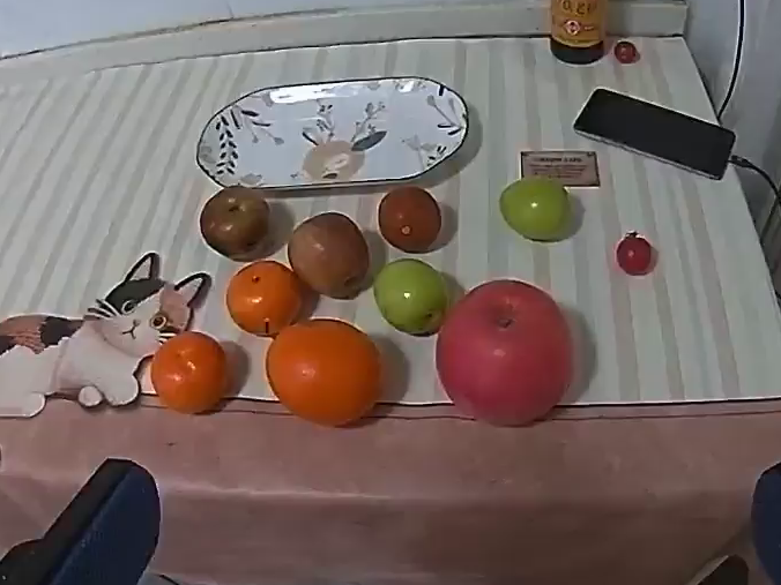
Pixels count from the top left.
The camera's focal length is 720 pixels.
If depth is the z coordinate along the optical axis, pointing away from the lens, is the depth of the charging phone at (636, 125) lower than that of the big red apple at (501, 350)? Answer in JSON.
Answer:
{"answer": "no"}
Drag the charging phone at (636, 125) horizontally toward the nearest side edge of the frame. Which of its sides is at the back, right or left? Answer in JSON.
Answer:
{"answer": "left"}
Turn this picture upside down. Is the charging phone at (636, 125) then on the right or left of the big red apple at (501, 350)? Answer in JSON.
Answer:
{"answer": "left"}
